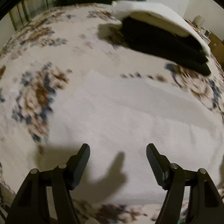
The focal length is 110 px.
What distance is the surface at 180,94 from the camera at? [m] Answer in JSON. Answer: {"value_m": 0.241}
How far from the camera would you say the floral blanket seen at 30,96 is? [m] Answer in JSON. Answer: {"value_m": 0.231}
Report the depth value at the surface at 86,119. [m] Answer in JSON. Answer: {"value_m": 0.206}
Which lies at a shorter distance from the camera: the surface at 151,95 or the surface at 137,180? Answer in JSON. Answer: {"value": "surface at 137,180"}
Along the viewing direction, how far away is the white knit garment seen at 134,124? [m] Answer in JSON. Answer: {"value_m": 0.208}
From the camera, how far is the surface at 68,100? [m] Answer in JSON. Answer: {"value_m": 0.220}
